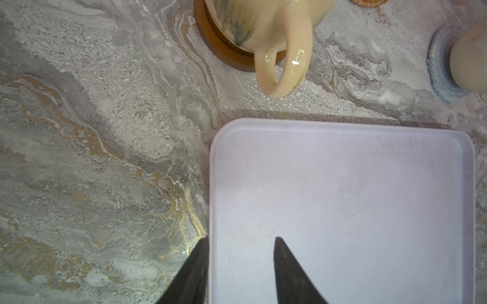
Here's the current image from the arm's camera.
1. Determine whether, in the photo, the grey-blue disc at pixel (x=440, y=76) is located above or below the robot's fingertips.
above
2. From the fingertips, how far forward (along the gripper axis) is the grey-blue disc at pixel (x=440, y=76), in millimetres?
196 millimetres
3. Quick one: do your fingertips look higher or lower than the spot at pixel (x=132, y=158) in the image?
lower
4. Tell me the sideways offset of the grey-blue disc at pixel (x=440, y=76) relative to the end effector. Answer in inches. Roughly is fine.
right 11 inches
